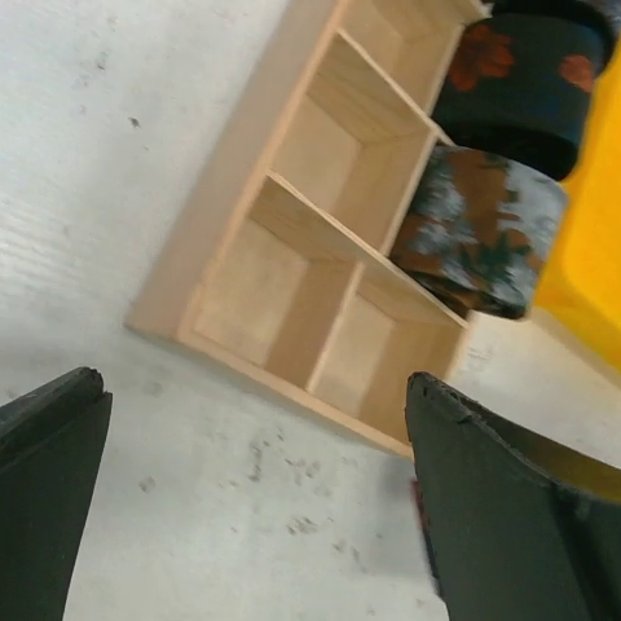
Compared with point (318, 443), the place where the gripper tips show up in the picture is higher.
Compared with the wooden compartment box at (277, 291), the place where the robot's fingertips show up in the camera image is lower.
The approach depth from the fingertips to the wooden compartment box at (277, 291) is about 5 inches.
